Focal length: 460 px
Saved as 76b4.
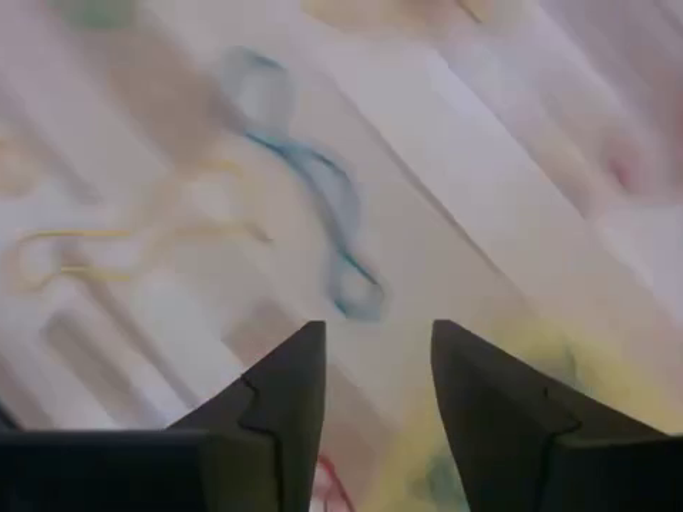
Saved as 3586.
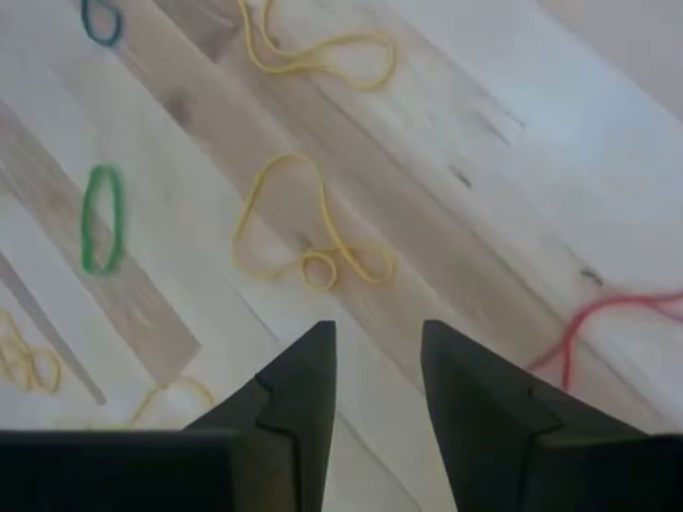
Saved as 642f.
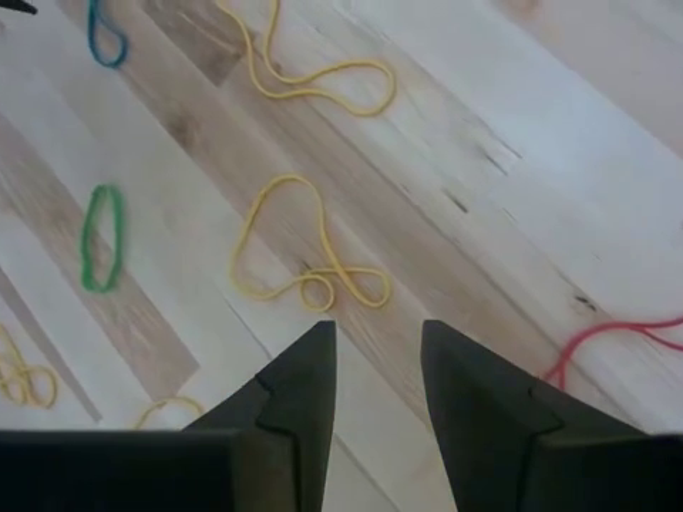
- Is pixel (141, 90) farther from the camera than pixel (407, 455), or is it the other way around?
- Pixel (141, 90)
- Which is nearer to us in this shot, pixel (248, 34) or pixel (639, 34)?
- Pixel (639, 34)
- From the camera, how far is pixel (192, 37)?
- 29.2 centimetres
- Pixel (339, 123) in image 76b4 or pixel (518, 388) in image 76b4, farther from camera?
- Pixel (339, 123) in image 76b4
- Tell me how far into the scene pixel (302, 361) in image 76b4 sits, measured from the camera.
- 8.1 centimetres
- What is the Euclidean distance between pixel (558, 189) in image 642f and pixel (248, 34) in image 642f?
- 19.9 centimetres
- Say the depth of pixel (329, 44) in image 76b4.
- 22.0 centimetres
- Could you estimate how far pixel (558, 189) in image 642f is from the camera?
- 22.4 centimetres
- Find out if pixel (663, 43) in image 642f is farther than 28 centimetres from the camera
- Nope
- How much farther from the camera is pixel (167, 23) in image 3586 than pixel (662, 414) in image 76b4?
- 7.3 centimetres
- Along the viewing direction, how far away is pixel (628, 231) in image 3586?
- 21.1 centimetres
